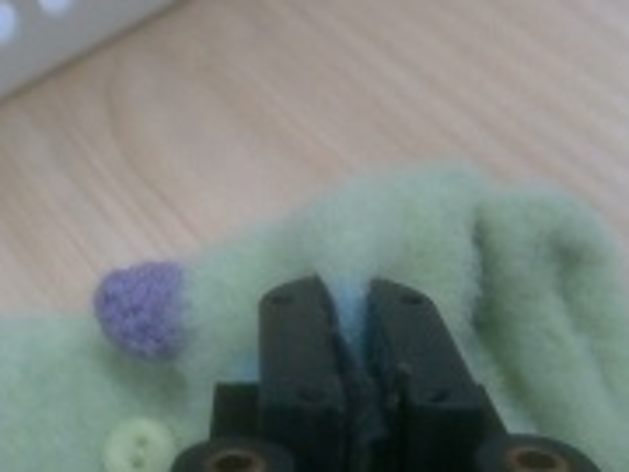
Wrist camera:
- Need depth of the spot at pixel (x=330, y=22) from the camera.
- 20.2 centimetres from the camera.
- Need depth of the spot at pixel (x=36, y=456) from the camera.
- 11.5 centimetres from the camera.
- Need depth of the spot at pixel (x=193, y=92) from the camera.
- 18.6 centimetres from the camera.
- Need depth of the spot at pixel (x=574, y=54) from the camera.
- 20.2 centimetres from the camera.
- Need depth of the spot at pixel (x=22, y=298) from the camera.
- 15.2 centimetres from the camera.
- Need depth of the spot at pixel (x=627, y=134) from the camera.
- 18.8 centimetres from the camera.
